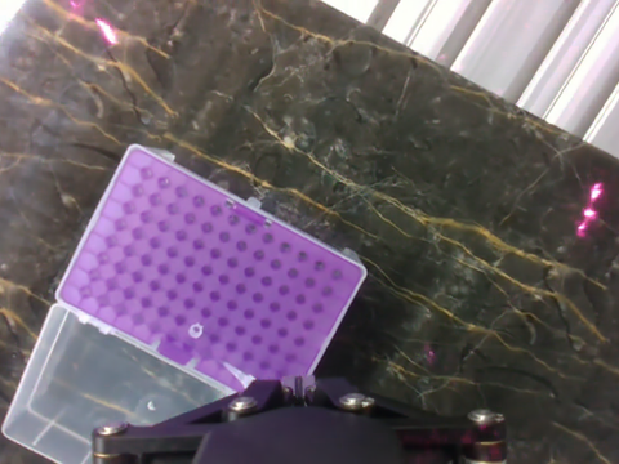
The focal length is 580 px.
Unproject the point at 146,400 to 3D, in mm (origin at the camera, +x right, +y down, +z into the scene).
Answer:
(-90, 92, 322)

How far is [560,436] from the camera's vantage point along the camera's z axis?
0.320 m

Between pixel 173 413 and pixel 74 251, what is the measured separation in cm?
10.3

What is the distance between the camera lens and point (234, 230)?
0.267 meters

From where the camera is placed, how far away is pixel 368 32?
29.9cm

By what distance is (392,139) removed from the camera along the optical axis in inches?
12.00

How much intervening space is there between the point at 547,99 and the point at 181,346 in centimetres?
22.1

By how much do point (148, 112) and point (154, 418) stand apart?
166 millimetres

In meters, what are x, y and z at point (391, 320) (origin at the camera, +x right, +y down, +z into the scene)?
(0.044, 0.048, 0.316)

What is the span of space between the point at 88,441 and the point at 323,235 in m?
0.172

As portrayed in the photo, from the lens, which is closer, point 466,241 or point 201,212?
point 201,212

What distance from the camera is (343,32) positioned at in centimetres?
29.9

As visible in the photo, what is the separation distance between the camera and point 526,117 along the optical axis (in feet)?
0.990

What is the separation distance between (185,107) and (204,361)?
0.131 metres

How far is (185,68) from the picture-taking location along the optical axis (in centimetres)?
30.3

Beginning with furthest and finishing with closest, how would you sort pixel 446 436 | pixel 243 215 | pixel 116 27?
pixel 116 27 → pixel 243 215 → pixel 446 436

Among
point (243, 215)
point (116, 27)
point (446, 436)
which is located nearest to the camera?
point (446, 436)

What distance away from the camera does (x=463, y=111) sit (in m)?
0.302

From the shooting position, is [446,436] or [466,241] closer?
[446,436]

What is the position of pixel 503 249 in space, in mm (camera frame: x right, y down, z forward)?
(103, 9, 310)

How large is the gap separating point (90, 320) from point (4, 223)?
8.7 centimetres

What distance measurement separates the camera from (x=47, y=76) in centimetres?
30.5

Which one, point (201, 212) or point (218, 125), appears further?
point (218, 125)
